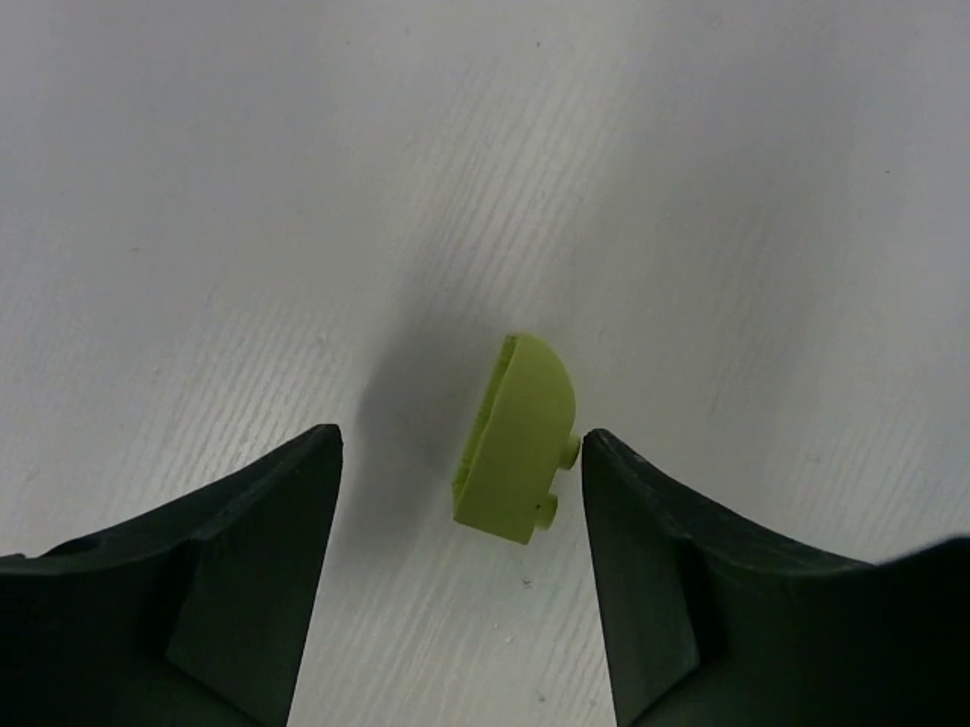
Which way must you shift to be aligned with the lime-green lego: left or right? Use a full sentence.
Horizontally, the lime-green lego is offset from the gripper to the right.

